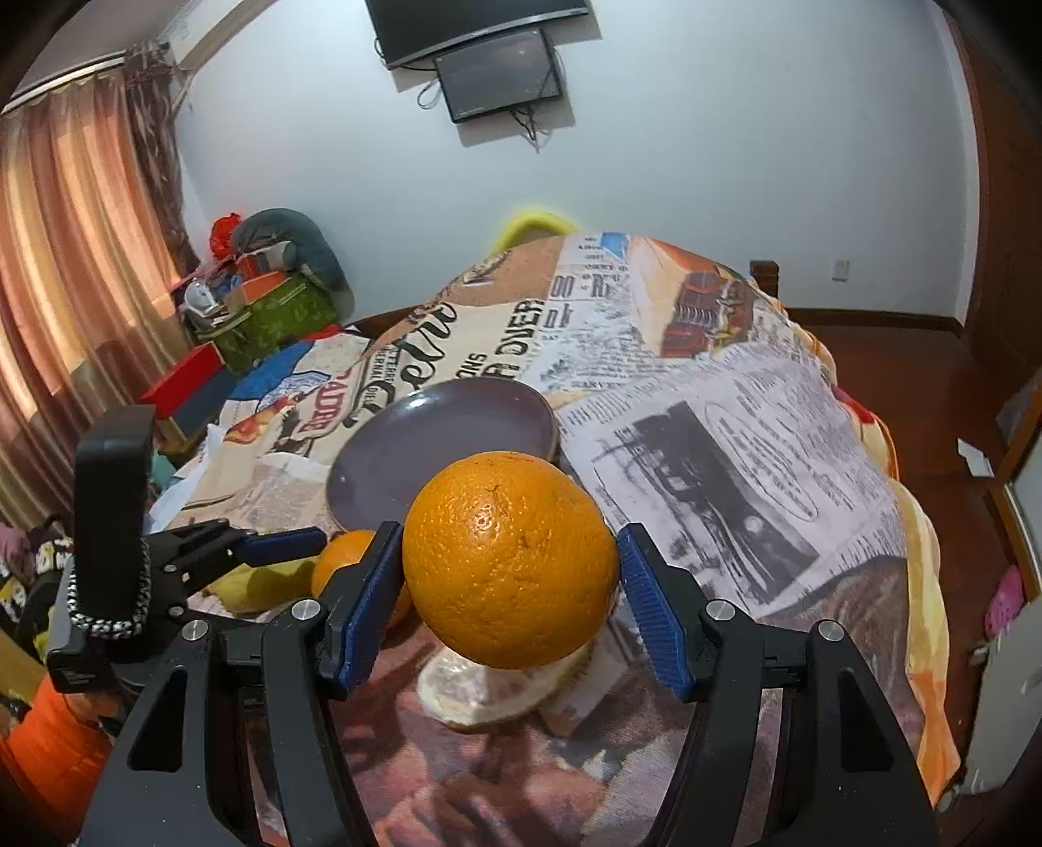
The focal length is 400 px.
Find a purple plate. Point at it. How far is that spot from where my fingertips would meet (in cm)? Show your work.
Where the fingertips would meet: at (512, 544), depth ≈ 12.9 cm
Purple plate: at (391, 463), depth ≈ 34.1 cm
Ahead = object depth - fingertip depth = 34.1 - 12.9 = 21.2 cm
Right of the fingertips ≈ -10.3 cm
Down from the fingertips ≈ -1.0 cm
Distance = √(ahead² + right² + down²) = √(21.2² + (-10.3)² + (-1.0)²) = 23.6 cm
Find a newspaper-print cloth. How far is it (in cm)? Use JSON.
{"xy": [717, 417], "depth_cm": 29.5}
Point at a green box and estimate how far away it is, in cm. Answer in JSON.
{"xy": [277, 320], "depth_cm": 142.4}
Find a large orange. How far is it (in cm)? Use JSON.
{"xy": [512, 561], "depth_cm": 9.4}
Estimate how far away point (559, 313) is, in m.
0.521
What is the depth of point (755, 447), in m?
0.267
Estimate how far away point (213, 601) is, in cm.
24.4
